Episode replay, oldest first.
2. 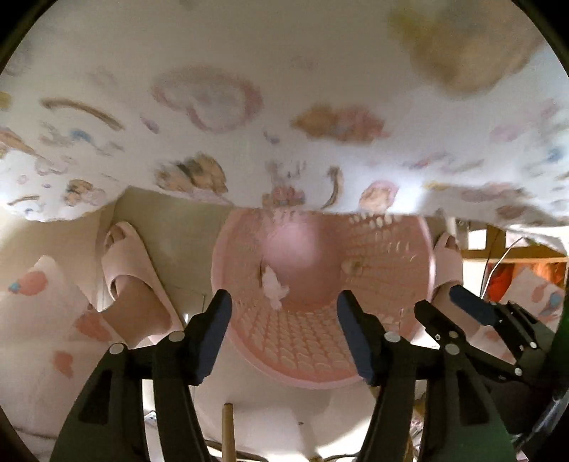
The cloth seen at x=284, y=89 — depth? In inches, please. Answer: approx. 1.9 inches
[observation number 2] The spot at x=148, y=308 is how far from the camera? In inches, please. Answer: approx. 13.2 inches
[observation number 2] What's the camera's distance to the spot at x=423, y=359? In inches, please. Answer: approx. 2.5 inches
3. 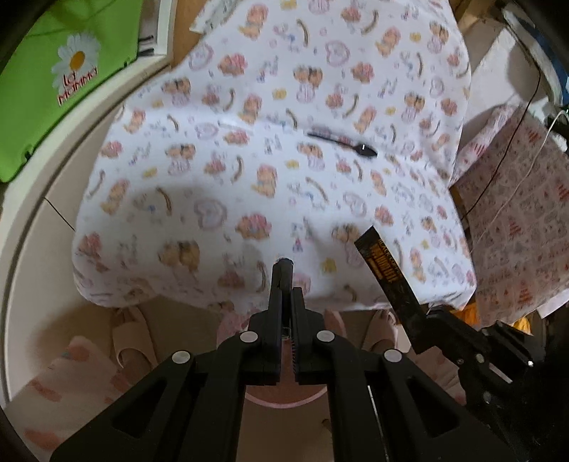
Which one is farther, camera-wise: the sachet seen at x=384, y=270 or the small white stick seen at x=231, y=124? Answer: the small white stick
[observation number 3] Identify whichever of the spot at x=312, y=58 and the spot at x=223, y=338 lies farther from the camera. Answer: the spot at x=223, y=338
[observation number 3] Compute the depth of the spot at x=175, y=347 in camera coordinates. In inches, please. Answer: approx. 18.5 inches
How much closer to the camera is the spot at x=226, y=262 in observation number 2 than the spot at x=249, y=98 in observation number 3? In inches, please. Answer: 1.7 inches
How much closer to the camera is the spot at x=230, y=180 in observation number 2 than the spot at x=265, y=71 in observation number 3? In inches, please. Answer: 4.5 inches
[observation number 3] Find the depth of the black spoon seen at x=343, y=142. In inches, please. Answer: approx. 12.2 inches
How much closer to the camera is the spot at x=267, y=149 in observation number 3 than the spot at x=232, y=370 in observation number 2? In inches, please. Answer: 5.4 inches
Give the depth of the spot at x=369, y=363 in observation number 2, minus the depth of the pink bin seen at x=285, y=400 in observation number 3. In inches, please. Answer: -9.5 inches
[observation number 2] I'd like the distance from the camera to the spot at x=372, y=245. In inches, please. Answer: approx. 12.6 inches
